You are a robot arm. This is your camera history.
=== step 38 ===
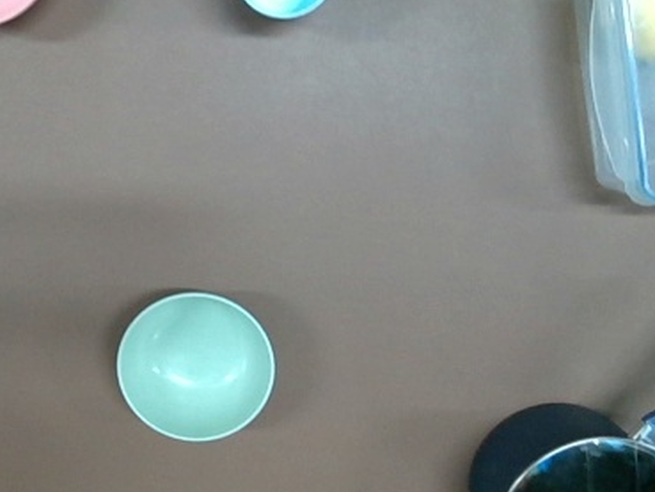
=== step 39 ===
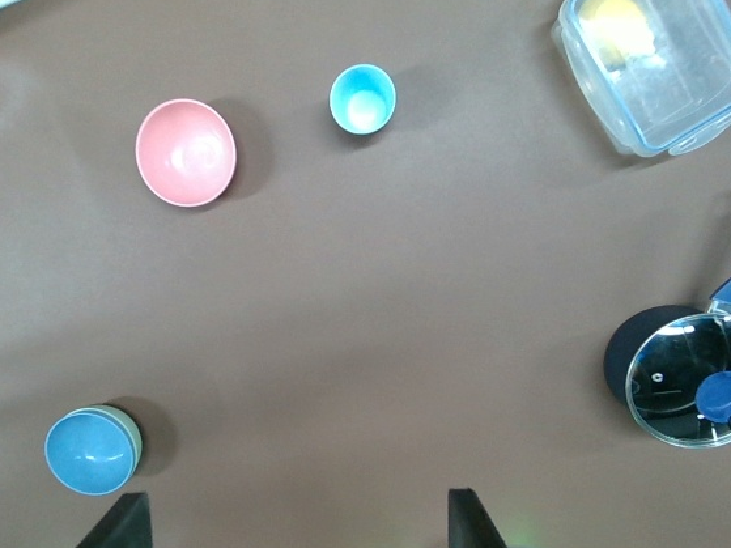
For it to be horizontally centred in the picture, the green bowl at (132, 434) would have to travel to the right.
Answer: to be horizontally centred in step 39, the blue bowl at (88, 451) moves right.
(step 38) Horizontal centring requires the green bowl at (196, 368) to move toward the right.
